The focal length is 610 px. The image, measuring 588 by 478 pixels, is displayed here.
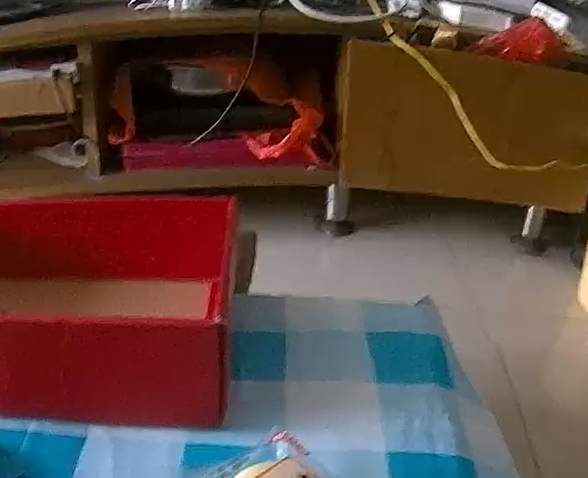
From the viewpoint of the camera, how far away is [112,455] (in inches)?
11.84

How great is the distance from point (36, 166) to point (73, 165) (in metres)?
0.07

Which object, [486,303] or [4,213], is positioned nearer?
[4,213]

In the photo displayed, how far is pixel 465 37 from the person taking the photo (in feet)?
2.90

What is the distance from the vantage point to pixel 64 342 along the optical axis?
29.4 cm

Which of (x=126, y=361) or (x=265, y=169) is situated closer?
(x=126, y=361)

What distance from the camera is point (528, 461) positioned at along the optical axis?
66.8 cm

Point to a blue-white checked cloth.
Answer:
(367, 396)

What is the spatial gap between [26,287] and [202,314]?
0.15 meters

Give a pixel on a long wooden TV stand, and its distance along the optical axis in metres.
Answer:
(78, 49), 0.907 metres

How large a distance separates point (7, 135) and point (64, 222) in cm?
79.8

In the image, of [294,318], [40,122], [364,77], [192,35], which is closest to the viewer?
[294,318]

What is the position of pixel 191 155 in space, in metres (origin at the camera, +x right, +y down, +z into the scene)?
(-0.162, -0.138, 0.992)

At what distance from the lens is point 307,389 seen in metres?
0.36

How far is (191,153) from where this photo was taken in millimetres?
989

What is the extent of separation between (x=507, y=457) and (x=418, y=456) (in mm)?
71

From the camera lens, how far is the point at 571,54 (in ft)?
2.92

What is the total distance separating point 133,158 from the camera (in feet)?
3.25

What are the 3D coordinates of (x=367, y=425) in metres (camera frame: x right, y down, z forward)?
(0.044, 0.103, 0.338)
